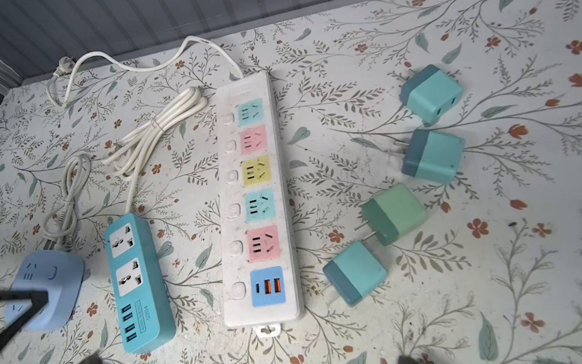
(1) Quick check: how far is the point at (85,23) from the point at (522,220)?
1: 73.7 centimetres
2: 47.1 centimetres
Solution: 1
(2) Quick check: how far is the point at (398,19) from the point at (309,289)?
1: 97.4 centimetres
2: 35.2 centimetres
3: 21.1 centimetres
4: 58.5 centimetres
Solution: 2
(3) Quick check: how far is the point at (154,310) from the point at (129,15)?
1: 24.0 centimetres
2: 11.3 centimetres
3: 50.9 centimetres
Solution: 3
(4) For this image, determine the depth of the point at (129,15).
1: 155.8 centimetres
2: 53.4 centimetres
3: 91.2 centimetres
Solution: 2
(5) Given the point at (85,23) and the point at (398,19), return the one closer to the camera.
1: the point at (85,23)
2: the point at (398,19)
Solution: 2
